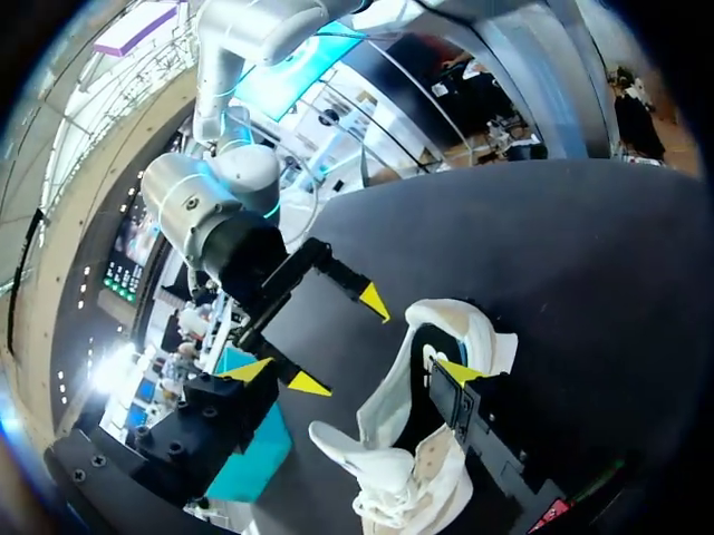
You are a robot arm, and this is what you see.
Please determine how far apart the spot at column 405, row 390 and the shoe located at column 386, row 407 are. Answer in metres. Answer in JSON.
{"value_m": 0.025}
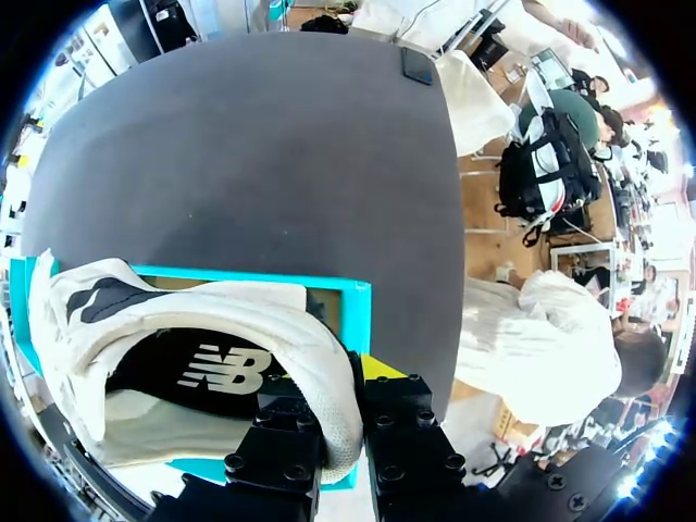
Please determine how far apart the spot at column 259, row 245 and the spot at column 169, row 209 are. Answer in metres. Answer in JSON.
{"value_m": 0.190}
